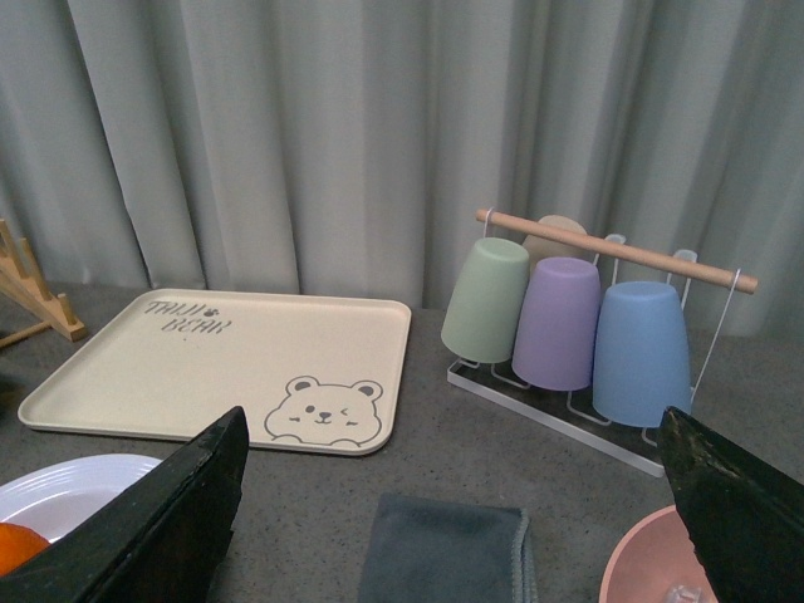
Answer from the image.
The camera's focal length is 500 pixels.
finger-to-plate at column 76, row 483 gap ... 0.429 m
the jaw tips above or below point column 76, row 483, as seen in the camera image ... above
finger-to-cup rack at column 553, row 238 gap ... 0.412 m
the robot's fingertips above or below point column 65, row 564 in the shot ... above
